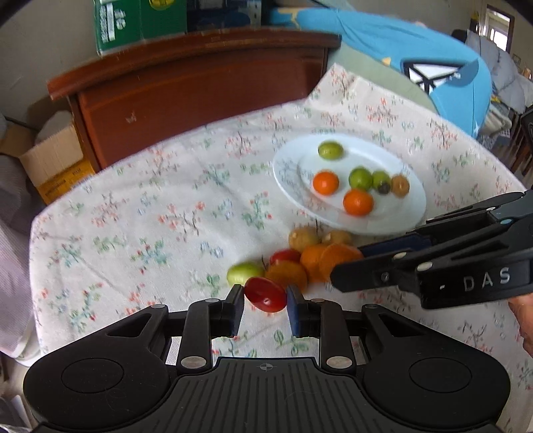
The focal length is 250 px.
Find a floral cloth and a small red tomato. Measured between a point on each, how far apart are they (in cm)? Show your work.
Floral cloth: at (156, 229), depth ≈ 24.6 cm
Small red tomato: at (265, 293), depth ≈ 15.1 cm
Gap in the image plane ≈ 12.4 cm
Depth gap = 24.6 − 15.1 = 9.5 cm
Distance = √(gap in the image plane² + depth gap²) = √(12.4² + 9.5²) = 15.6 cm
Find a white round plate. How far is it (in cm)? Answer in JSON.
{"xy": [296, 161], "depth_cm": 31.8}
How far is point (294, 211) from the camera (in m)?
0.269
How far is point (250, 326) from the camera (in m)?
0.186
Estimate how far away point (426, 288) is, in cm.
8.7
